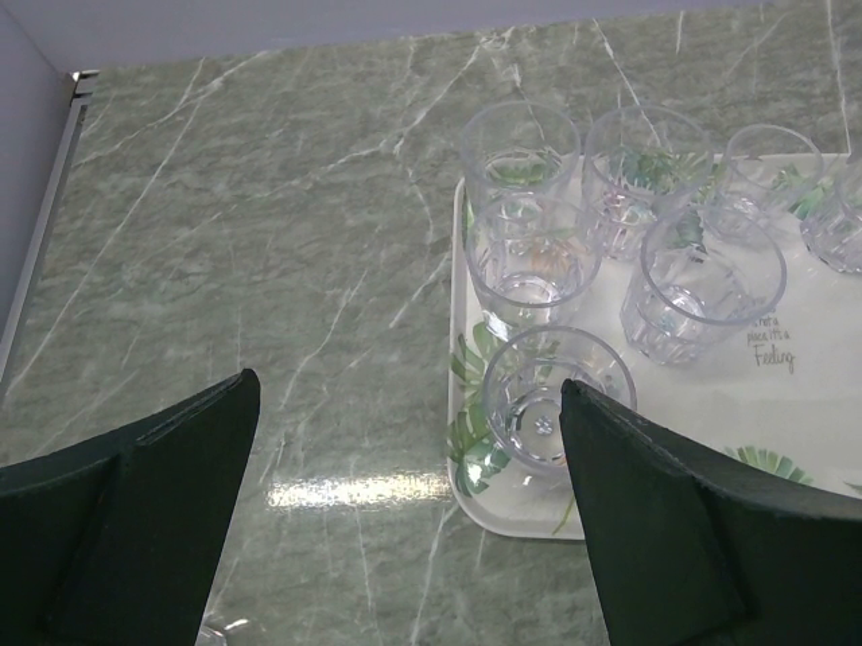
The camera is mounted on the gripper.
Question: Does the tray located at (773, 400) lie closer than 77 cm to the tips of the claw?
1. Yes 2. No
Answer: 1

